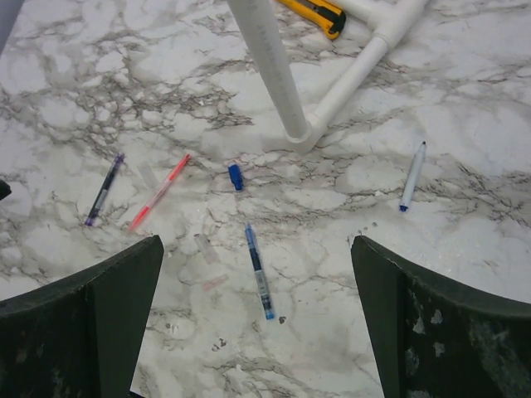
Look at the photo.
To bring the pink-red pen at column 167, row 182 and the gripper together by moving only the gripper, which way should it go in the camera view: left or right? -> left
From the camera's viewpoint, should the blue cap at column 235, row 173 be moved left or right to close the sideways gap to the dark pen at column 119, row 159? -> left
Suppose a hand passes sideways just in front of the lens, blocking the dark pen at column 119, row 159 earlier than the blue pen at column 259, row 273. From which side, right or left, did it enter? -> left
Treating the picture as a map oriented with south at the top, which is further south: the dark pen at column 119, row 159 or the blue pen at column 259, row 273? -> the dark pen
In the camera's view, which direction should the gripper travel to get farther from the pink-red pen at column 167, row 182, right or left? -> right
